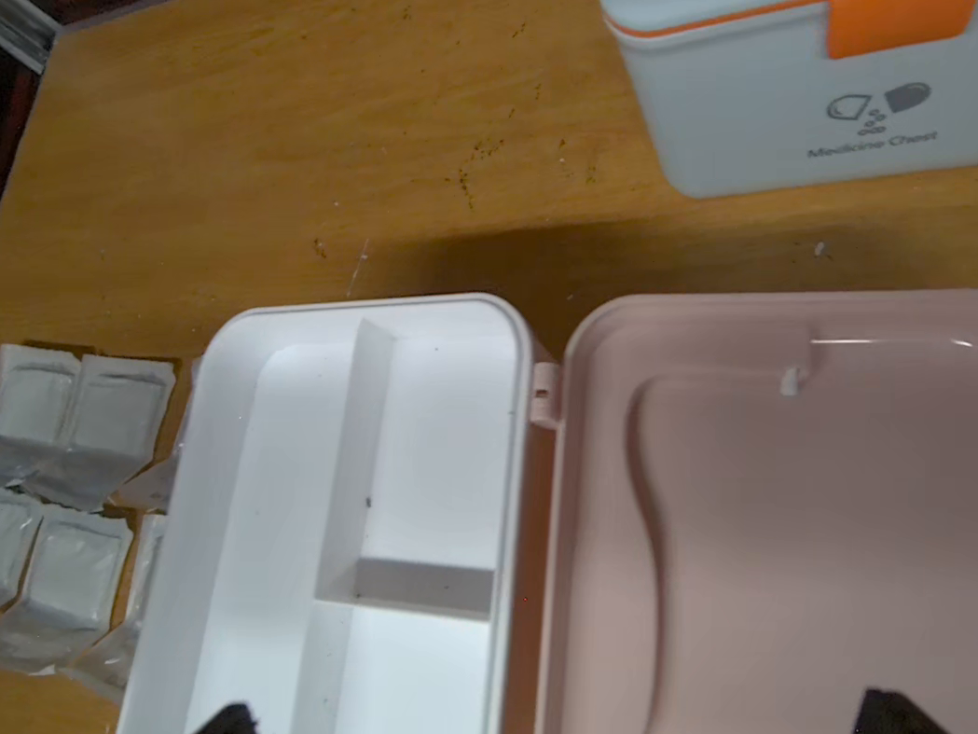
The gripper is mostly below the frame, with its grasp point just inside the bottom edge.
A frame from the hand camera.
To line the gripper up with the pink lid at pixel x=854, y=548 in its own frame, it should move 3.9 inches right and 2.0 inches down.
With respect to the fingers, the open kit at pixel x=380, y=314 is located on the left.
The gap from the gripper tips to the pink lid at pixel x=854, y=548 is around 5.9 inches.
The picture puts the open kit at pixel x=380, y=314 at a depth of 9.8 inches.
